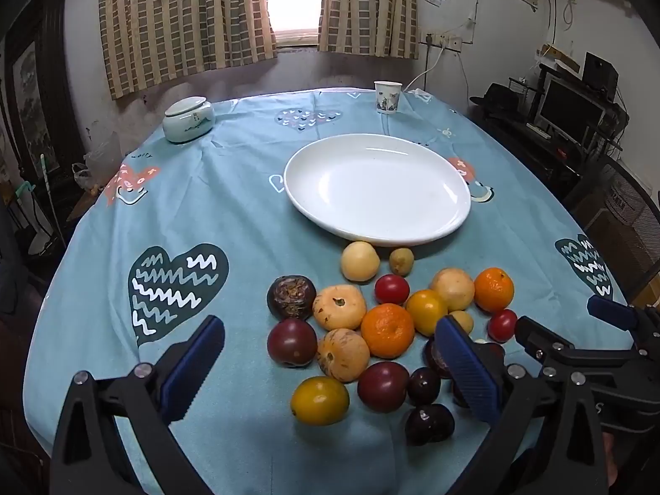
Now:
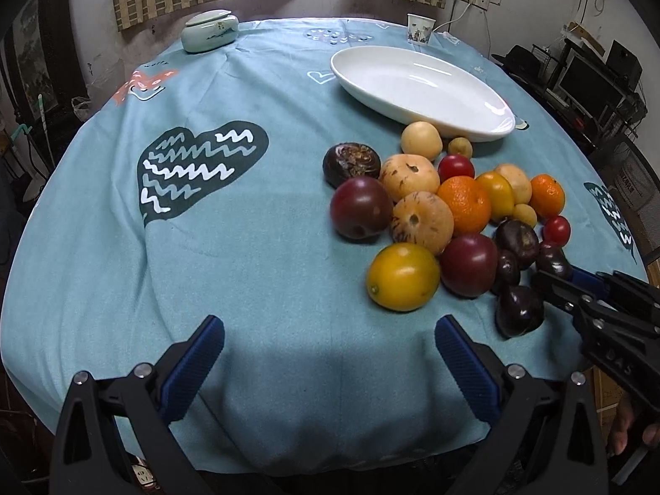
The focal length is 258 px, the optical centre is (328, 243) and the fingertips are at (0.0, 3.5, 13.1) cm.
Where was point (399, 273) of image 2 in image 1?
[312, 401]
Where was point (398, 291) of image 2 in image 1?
[308, 415]
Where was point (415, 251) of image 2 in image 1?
[328, 384]
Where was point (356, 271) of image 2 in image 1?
[289, 392]
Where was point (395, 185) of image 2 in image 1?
[321, 321]
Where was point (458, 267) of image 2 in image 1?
[368, 392]
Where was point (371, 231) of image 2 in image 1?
[298, 364]
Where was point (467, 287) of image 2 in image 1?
[376, 407]
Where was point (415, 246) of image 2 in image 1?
[329, 379]
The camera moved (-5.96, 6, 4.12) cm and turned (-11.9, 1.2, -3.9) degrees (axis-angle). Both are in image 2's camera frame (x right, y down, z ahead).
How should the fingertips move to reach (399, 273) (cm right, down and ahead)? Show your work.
In image 1: (312, 401)
Lens distortion: too large to triangulate
Depth by eye ≈ 12.6 cm
Right of the camera = (x - centre x) · depth / focal length = (399 - 328) · 12.6 / 258 = 3.5 cm
Down from the camera = (y - centre y) · depth / focal length = (273 - 243) · 12.6 / 258 = 1.5 cm
Offset = (right, down, depth) - fingertips = (3.5, 1.5, 12.6) - (0.0, 3.5, 13.1) = (3.5, -2.0, -0.5) cm
Between the fingers? no
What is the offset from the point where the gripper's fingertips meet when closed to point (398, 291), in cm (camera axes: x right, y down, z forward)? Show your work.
In image 1: (308, 415)
Lens distortion: too large to triangulate
Depth by eye ≈ 12.6 cm
Right of the camera = (x - centre x) · depth / focal length = (398 - 328) · 12.6 / 258 = 3.4 cm
Down from the camera = (y - centre y) · depth / focal length = (291 - 243) · 12.6 / 258 = 2.3 cm
Offset = (right, down, depth) - fingertips = (3.4, 2.3, 12.6) - (0.0, 3.5, 13.1) = (3.4, -1.2, -0.5) cm
Between the fingers? maybe
